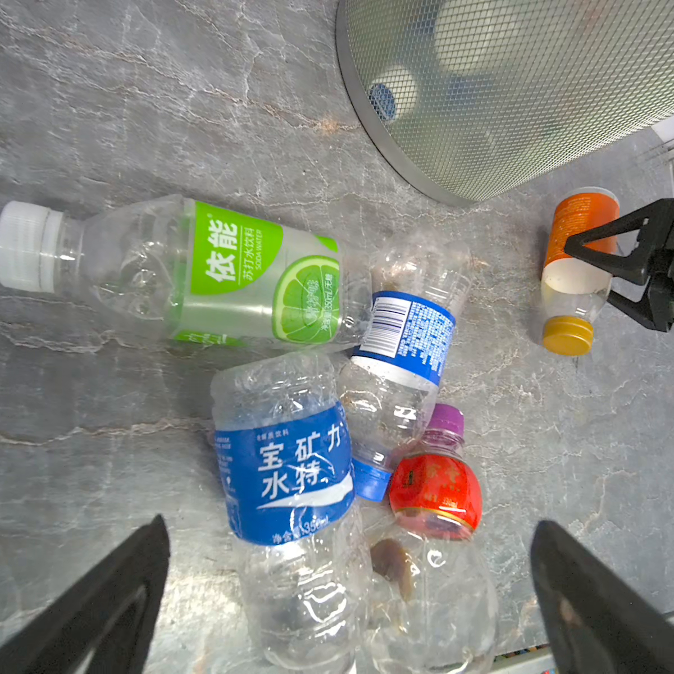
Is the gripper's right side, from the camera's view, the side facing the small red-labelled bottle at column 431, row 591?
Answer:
yes
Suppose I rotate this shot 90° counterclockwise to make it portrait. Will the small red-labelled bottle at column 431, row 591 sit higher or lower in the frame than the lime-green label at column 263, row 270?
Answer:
higher
